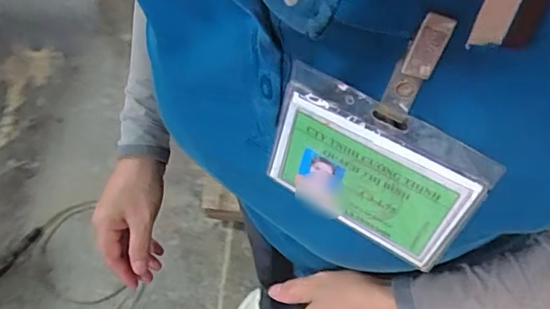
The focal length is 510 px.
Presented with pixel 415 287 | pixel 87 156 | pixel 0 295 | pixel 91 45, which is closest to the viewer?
pixel 415 287

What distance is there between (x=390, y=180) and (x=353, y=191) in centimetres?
2.3

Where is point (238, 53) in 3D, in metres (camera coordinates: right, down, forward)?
(-0.020, -0.056, 0.280)

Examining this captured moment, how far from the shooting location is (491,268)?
337 millimetres

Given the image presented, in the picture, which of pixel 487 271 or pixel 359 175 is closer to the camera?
pixel 359 175

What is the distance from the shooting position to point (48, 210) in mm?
1453

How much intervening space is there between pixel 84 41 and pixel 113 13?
173 millimetres

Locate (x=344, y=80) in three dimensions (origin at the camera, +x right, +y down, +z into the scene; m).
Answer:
(0.030, -0.032, 0.220)

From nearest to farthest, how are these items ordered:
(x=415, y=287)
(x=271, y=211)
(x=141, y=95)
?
(x=271, y=211)
(x=415, y=287)
(x=141, y=95)

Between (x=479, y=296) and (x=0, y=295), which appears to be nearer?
(x=479, y=296)

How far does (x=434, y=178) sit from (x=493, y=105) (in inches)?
1.84

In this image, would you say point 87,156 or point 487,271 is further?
point 87,156

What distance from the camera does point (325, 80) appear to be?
226 millimetres

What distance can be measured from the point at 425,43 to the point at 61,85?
1658mm

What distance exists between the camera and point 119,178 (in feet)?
1.514

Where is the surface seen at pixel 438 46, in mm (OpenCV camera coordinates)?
(56, -37, 175)

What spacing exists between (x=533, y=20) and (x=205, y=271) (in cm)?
126.4

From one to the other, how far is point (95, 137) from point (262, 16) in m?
1.470

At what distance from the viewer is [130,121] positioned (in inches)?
18.63

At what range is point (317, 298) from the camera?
0.384 metres

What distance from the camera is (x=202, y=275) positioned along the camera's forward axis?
1.345m

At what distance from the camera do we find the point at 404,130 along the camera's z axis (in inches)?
8.54

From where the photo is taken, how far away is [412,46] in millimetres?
178
